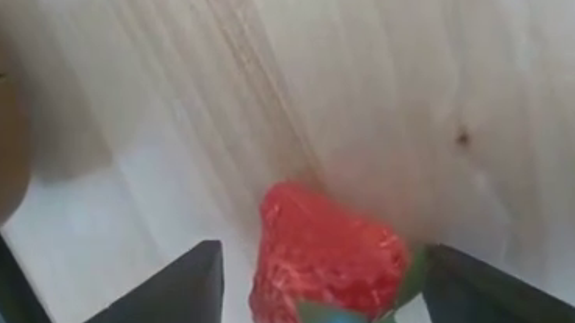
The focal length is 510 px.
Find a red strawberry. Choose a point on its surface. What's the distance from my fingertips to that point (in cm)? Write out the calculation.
Where the fingertips would meet: at (340, 268), depth ≈ 10.9 cm
Red strawberry: at (332, 256), depth ≈ 9.1 cm
Ahead = object depth - fingertip depth = 9.1 - 10.9 = -1.8 cm
Right of the fingertips ≈ -0.3 cm
Down from the fingertips ≈ -0.5 cm
Distance = √(ahead² + right² + down²) = √((-1.8)² + (-0.3)² + (-0.5)²) = 1.9 cm
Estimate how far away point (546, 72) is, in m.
0.093
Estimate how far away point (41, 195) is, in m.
0.130
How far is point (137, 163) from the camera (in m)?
0.120
